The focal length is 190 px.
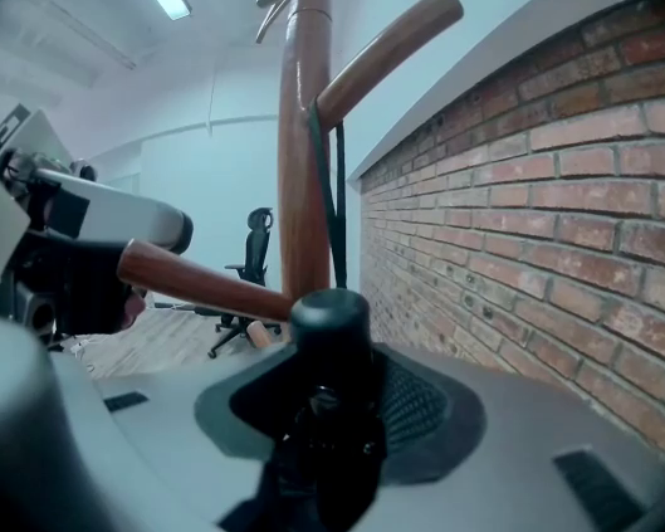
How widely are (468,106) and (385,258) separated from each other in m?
0.914

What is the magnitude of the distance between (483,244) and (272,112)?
2221 millimetres

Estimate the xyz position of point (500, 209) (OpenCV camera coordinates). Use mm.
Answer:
(401, -127, 349)

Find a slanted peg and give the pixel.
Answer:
(389, 45)

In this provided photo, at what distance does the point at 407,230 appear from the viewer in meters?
0.851

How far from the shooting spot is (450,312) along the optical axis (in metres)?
0.566

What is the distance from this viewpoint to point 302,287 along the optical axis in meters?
0.122

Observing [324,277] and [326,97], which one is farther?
[324,277]

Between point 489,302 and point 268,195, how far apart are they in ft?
6.421

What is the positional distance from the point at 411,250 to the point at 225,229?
6.138 feet

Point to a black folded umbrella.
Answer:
(327, 445)

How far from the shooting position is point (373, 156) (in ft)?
3.222

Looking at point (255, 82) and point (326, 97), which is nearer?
point (326, 97)

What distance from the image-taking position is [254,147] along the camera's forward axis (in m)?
1.690

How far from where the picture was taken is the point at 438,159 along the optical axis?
56.4 cm

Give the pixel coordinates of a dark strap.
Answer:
[341, 182]

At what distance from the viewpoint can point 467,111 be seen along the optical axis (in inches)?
14.80

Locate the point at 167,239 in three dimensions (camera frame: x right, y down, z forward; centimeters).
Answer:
(-8.6, -1.2, 8.0)

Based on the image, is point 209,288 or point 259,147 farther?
point 259,147

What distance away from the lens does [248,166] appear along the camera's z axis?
173.4 cm
